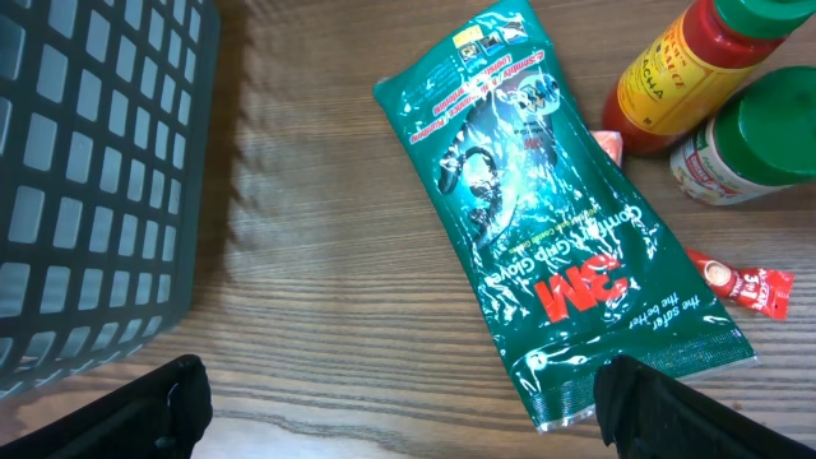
**Question:** Does the green packet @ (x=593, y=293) lie left or right of the jaws?
A) right
B) left
**Answer:** A

**Question:** What's the distance to the green packet from the camera position?
A) 27.1 cm
B) 41.5 cm
**Answer:** A

